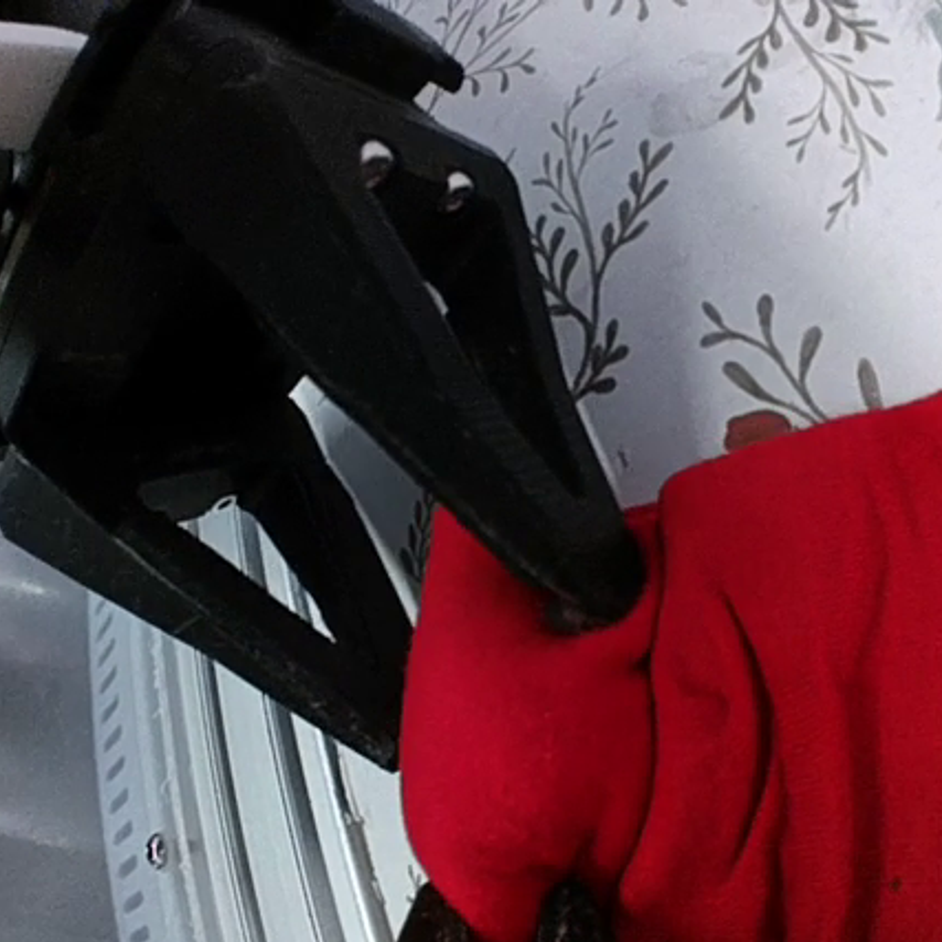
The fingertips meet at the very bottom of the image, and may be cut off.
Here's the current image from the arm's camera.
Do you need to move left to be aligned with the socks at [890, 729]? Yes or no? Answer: no
